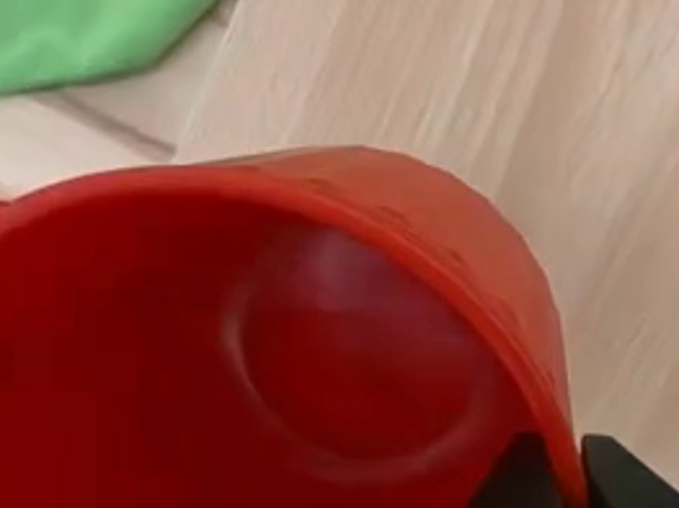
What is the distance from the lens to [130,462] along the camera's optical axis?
0.14 m

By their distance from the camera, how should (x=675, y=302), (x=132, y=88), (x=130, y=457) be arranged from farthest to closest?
(x=132, y=88), (x=675, y=302), (x=130, y=457)

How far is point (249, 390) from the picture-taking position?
16.9 centimetres

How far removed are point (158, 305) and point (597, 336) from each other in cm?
12.5

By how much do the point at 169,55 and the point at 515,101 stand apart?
0.791ft

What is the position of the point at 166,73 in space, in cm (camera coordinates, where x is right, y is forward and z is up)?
(-7.9, 43.2, 8.5)

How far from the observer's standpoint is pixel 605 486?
0.08 m

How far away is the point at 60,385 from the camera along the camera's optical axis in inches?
5.33

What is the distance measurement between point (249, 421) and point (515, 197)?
10.6cm

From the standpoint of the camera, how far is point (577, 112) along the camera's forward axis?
229 mm

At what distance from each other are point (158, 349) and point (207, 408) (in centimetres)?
1.6

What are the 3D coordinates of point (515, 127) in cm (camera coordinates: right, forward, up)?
(4.9, 23.4, 3.5)

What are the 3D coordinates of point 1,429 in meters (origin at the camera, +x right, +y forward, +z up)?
(-0.046, 0.126, -0.025)

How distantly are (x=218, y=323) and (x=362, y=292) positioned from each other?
2.8 centimetres

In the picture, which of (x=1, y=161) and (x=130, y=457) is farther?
(x=1, y=161)

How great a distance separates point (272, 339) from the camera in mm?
168

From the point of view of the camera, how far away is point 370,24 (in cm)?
24.7

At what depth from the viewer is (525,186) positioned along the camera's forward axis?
232 mm

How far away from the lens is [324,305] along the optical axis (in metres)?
0.17

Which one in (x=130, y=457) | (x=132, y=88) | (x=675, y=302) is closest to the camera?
(x=130, y=457)

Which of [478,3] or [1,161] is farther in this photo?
[1,161]

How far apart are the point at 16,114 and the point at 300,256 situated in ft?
1.10
